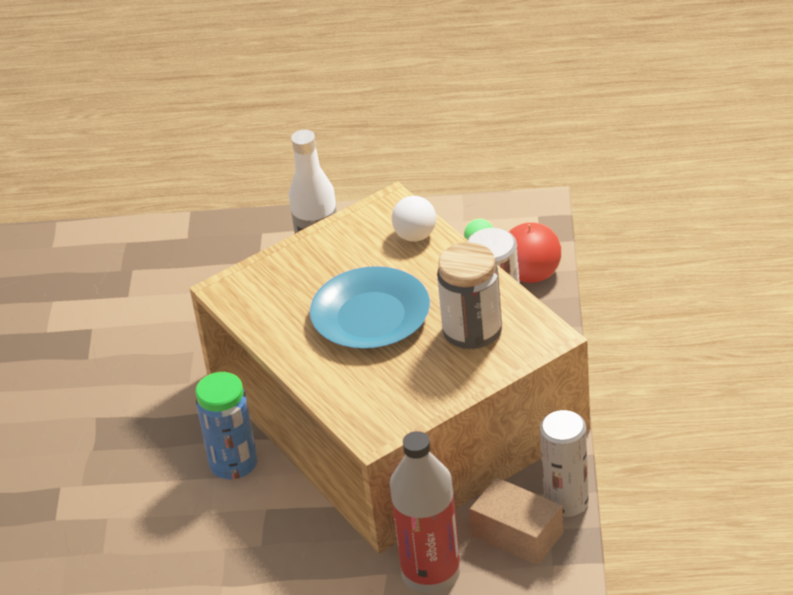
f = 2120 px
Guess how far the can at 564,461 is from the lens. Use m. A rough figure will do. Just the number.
2.5
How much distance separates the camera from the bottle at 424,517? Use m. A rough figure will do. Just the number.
2.4
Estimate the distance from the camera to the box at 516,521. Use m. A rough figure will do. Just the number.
2.5
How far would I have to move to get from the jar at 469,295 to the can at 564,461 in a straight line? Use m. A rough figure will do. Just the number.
0.2
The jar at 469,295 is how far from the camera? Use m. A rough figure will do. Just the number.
2.5
